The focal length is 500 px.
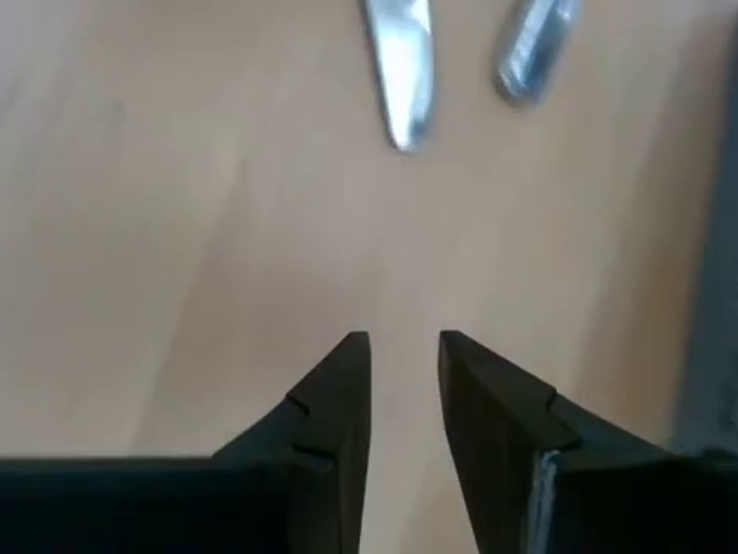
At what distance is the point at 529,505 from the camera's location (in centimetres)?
6.5

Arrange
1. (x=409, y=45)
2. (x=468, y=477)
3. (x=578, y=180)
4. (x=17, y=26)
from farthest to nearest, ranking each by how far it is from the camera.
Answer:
1. (x=578, y=180)
2. (x=409, y=45)
3. (x=17, y=26)
4. (x=468, y=477)

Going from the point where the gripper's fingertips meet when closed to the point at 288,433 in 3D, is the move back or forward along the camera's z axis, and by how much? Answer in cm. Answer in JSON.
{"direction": "back", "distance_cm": 4.6}

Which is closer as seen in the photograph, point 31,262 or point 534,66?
point 31,262

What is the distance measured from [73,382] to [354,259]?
0.09m

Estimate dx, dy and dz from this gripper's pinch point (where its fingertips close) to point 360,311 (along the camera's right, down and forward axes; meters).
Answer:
(-0.011, -0.008, 0.049)

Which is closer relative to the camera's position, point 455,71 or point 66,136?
point 66,136

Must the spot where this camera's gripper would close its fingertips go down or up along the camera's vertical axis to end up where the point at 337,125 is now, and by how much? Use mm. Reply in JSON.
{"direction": "up", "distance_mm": 64}

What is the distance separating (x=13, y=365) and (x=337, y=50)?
125mm

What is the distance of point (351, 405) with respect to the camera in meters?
0.07

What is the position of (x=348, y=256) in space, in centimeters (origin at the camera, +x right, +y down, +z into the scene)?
(-0.6, -0.6, 15.6)

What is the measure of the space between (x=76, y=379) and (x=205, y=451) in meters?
0.04

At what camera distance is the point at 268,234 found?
0.482ft

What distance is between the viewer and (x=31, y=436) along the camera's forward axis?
129 mm

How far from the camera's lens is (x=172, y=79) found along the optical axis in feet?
0.45

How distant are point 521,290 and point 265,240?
0.09 meters

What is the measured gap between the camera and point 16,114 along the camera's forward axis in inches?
4.86

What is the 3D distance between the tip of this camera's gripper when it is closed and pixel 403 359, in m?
0.06

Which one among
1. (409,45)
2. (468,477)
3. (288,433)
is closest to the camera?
(288,433)

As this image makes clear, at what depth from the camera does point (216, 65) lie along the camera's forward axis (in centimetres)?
13.9

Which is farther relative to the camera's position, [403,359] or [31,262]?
[403,359]

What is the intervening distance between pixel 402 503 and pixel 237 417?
0.209ft

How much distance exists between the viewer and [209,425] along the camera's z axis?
0.14 meters

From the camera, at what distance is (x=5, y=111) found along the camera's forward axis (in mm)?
123

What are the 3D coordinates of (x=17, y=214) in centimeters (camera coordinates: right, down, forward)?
(-8.9, -1.6, 12.5)

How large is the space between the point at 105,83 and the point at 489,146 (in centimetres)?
11.8

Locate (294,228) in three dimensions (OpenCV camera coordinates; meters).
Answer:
(-0.022, -0.014, 0.149)
